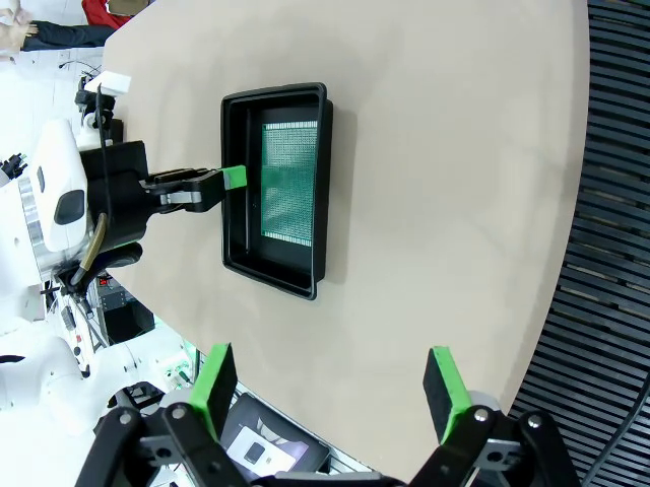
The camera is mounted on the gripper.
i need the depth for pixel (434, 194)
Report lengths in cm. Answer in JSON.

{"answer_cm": 26.7}

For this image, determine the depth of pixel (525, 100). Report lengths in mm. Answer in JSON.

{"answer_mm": 208}

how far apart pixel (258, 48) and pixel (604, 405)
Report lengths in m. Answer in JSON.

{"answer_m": 0.460}

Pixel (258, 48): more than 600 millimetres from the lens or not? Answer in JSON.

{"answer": false}

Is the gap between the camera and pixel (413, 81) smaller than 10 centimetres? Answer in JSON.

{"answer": false}

